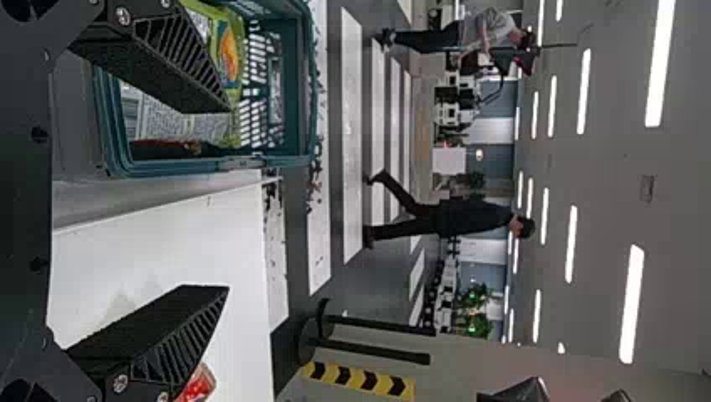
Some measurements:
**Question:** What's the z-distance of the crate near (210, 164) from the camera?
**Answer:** About 30.8cm

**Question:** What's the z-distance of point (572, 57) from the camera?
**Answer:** About 630.3cm

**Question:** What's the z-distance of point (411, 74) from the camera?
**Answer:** About 612.8cm

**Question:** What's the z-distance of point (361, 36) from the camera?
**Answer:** About 356.1cm

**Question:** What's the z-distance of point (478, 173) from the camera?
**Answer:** About 1337.5cm

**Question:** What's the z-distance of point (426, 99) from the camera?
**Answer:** About 730.3cm

